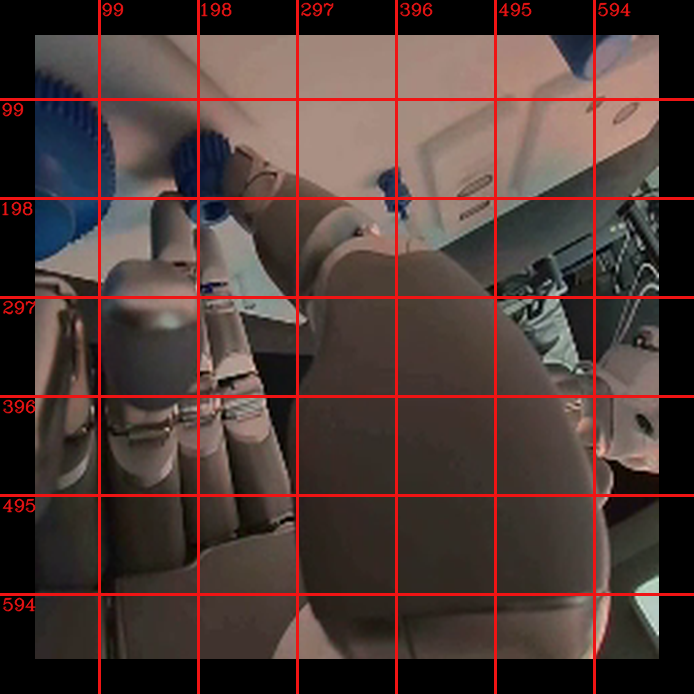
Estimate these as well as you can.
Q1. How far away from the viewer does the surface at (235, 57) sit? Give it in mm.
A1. 75 millimetres.

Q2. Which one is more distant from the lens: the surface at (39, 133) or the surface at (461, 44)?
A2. The surface at (461, 44).

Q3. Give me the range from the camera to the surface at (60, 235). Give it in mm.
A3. 83 millimetres.

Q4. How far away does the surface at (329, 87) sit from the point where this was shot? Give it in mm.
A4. 103 millimetres.

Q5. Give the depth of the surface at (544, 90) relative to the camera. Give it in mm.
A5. 152 millimetres.

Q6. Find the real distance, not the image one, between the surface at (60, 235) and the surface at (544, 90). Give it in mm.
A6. 213 millimetres.

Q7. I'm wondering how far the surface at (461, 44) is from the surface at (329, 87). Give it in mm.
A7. 47 millimetres.

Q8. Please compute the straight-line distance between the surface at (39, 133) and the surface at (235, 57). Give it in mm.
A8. 52 millimetres.

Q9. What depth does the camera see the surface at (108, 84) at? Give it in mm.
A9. 72 millimetres.

